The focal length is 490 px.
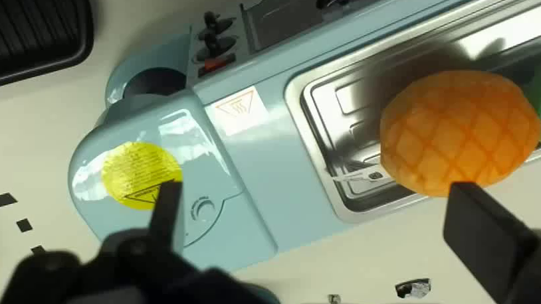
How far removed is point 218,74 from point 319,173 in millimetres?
116

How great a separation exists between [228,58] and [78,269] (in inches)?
11.08

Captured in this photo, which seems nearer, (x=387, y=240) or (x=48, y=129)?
(x=48, y=129)

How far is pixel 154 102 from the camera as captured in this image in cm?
36.6

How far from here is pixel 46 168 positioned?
1.989 feet

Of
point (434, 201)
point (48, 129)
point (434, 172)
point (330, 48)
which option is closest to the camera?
point (434, 172)

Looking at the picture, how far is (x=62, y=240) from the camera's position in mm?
671

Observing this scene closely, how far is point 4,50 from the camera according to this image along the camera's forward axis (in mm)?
521

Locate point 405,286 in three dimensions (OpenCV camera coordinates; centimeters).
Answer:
(20.1, 20.2, 76.9)

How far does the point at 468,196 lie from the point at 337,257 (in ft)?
1.926

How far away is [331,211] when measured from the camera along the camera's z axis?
16.67 inches

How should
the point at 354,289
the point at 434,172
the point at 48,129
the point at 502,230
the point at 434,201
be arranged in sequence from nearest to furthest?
the point at 502,230 < the point at 434,172 < the point at 48,129 < the point at 434,201 < the point at 354,289

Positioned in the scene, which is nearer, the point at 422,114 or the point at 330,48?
the point at 422,114

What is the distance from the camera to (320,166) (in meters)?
0.398

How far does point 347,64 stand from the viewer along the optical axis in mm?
358

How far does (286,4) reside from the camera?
0.437 m

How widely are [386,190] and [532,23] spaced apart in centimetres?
16.4

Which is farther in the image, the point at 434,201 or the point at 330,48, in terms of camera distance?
the point at 434,201

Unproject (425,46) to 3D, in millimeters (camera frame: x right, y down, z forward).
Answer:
(110, -76, 361)

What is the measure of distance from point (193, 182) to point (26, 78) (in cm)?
27.1

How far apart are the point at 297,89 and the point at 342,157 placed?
75 mm

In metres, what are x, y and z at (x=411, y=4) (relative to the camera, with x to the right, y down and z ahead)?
(0.095, -0.100, 0.341)

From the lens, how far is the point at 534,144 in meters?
0.332
